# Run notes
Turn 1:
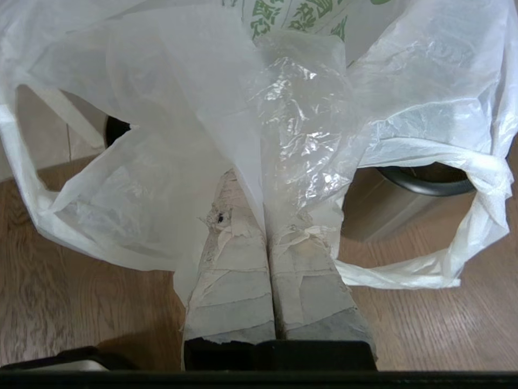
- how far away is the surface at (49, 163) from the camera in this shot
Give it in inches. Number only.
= 30.6
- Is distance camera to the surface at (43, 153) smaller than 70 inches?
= yes
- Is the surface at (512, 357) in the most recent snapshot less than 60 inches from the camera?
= yes
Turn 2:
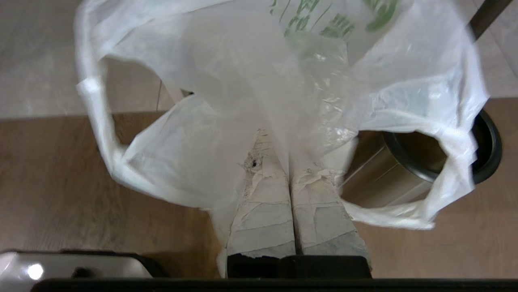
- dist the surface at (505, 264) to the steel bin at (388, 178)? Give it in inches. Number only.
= 17.3
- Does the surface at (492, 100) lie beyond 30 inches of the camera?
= yes
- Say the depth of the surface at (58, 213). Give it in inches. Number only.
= 27.9
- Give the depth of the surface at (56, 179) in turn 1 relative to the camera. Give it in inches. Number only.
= 30.0
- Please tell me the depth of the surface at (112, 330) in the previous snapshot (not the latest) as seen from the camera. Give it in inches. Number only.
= 26.4
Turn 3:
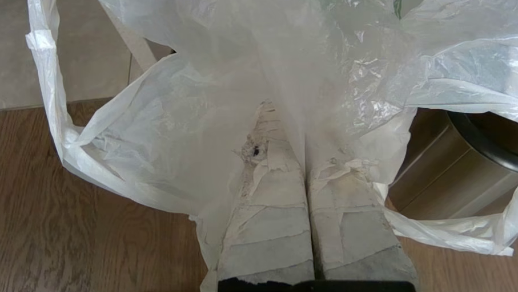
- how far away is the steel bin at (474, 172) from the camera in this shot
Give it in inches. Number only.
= 19.1
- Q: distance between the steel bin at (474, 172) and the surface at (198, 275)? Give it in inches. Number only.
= 19.3
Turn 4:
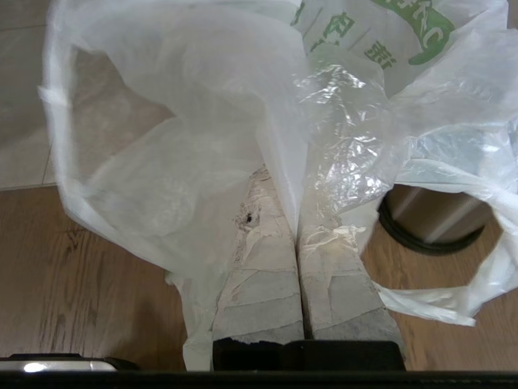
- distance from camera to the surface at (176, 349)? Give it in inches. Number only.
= 25.8
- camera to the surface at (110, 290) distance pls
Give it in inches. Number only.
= 28.1
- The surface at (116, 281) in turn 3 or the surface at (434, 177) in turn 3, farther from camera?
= surface at (116, 281) in turn 3
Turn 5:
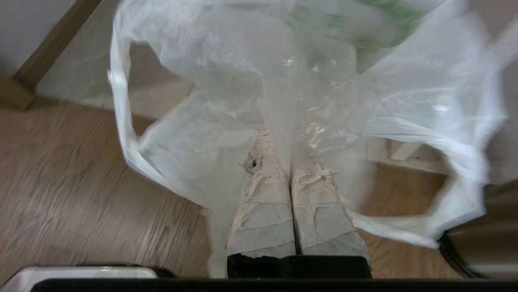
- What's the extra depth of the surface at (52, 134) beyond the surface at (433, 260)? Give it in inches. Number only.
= 9.4
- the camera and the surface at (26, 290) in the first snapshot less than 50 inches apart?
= yes
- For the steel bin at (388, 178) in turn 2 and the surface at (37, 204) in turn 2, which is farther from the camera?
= surface at (37, 204) in turn 2
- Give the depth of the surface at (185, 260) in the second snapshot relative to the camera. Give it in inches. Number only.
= 25.8
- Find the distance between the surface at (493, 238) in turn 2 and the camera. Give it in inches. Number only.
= 26.9
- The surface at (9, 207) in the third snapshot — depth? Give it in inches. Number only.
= 30.2
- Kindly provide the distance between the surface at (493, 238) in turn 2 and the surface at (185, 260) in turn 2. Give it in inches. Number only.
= 32.1
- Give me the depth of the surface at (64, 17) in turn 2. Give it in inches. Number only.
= 40.8
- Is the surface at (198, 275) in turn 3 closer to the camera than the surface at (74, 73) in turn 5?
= yes
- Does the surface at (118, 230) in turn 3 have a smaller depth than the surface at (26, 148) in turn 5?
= yes
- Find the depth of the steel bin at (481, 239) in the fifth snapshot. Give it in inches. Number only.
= 20.2
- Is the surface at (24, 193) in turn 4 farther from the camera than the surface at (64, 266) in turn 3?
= yes
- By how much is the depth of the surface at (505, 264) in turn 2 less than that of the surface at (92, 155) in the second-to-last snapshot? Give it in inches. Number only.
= 8.5
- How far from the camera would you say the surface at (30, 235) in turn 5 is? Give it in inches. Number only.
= 28.3
